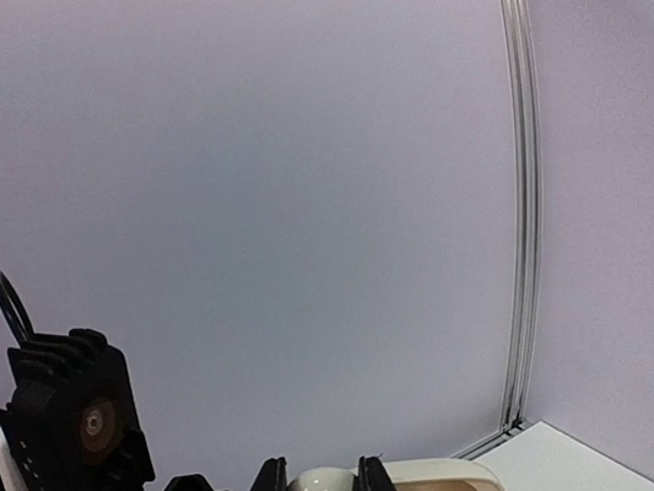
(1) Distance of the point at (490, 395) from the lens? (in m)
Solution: It's 0.677 metres away.
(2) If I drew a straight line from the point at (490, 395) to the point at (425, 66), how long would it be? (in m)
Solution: 0.554 metres or so.
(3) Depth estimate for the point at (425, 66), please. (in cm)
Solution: 52.4 centimetres from the camera.
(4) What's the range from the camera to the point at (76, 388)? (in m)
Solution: Approximately 0.082 metres.
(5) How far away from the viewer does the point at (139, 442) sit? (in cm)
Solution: 10.4 centimetres.
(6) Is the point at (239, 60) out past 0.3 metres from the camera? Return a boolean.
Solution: True
